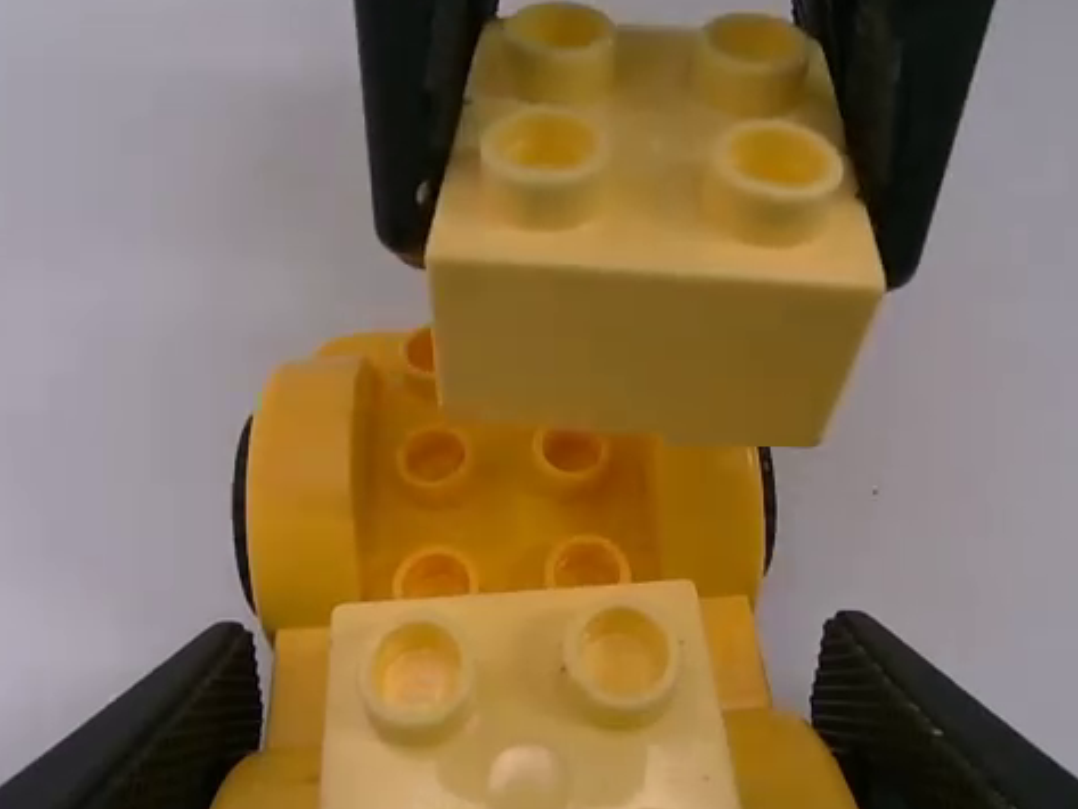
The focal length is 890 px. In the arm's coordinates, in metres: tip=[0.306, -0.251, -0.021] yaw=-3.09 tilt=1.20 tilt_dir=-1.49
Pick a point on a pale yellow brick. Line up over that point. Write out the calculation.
Pale yellow brick: at (525, 775)
Where the gripper would land: (541, 668)
Gap right in the picture ≈ 0.000 m
Gap up in the picture ≈ -0.017 m
Picture right, in the arm's axes = (cos(yaw), sin(yaw)) = (cos(-3.09), sin(-3.09)) = (-0.999, -0.052)
Picture up, in the arm's axes = (-sin(yaw), cos(yaw)) = (0.052, -0.999)
Move = gap right × picture right + gap up × picture up = 0.000 × (-0.999, -0.052) + (-0.017) × (0.052, -0.999) = (-0.001, 0.017) m
New position = tip + move = (0.306, -0.251) + (-0.001, 0.017) = (0.305, -0.234) m
Length of the move = √((-0.001)² + 0.017²) = 0.017 m
Lined up before moving (within 0.02 m)? 0.017 < 0.02, so yes
